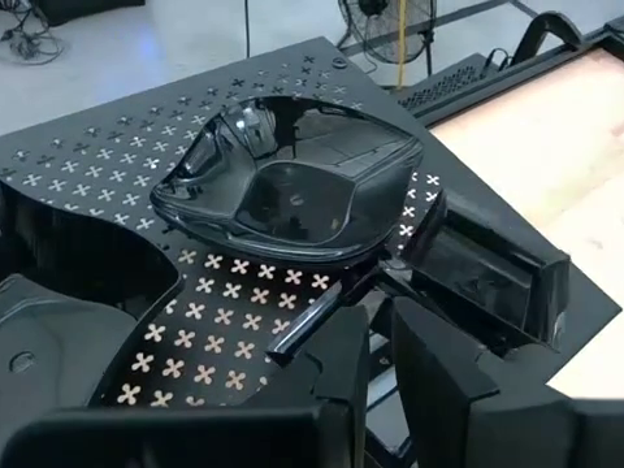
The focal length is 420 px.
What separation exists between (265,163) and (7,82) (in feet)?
6.53

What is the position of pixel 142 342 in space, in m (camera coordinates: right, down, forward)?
(-0.062, 0.040, 0.156)

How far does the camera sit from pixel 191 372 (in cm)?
15.1

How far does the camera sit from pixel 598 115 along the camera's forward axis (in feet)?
1.61

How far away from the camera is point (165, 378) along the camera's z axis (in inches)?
5.89

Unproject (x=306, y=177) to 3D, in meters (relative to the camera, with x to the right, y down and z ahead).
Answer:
(-0.002, -0.024, 0.179)

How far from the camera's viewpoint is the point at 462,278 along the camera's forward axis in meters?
0.17

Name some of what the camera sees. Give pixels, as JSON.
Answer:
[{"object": "square plate", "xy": [297, 202]}]

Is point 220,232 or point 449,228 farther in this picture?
point 449,228

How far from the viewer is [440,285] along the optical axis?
157 millimetres

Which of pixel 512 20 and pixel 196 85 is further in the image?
pixel 512 20

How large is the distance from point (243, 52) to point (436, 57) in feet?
2.96

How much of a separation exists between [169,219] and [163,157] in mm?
62

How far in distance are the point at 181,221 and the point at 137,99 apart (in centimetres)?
10.7

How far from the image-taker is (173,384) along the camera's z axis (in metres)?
0.15

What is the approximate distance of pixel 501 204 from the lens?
0.655 ft

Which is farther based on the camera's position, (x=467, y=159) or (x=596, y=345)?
(x=467, y=159)

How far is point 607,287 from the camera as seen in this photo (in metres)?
0.35
